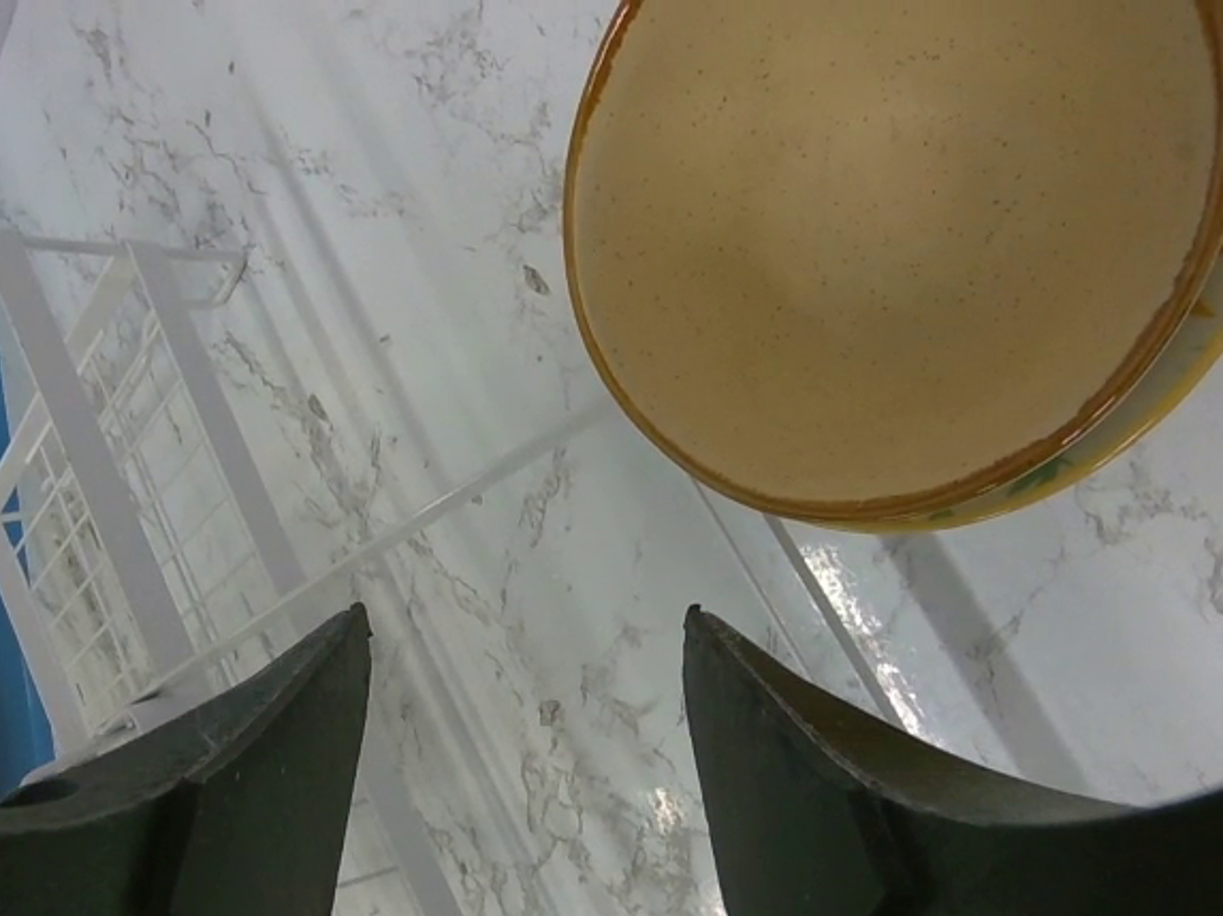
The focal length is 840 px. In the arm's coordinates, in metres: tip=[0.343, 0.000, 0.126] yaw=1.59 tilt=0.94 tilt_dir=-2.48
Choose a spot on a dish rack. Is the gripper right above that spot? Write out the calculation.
Dish rack: pixel (148, 598)
Where the gripper would land: (782, 535)
Gap right in the image: about -0.164 m
Gap up in the image: about -0.023 m
Image right, in the arm's axes = (cos(yaw), sin(yaw)) = (cos(1.59), sin(1.59)) = (-0.019, 1.000)
Image up, in the arm's axes = (-sin(yaw), cos(yaw)) = (-1.000, -0.019)
Move = gap right * image right + gap up * image up = -0.164 * (-0.019, 1.000) + (-0.023) * (-1.000, -0.019) = (0.026, -0.164) m
Goal = tip + move = (0.343, 0.000) + (0.026, -0.164) = (0.369, -0.164) m
Distance to move = sqrt(0.026^2 + (-0.164)^2) = 0.166 m
Lined up (within 0.02 m)? 0.166 >= 0.02, so no
